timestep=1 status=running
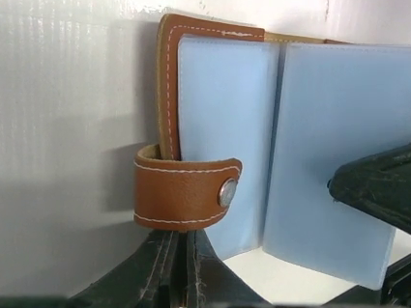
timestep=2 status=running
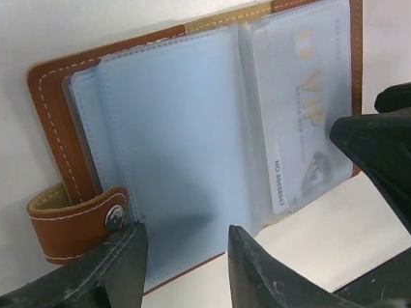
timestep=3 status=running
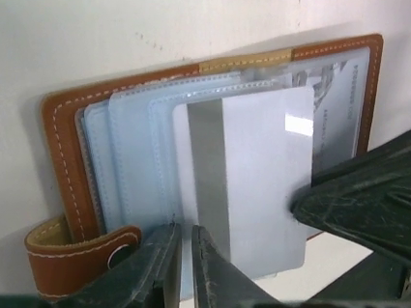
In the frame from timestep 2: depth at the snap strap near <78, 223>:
11.6cm
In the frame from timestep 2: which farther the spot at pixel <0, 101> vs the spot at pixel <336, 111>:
the spot at pixel <336, 111>
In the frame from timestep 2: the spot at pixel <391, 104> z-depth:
19.9cm
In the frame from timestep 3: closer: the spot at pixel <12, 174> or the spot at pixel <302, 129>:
the spot at pixel <12, 174>
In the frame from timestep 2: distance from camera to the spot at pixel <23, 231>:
12.8cm
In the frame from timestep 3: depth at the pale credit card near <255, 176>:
15.4cm
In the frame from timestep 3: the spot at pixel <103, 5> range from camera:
11.7cm
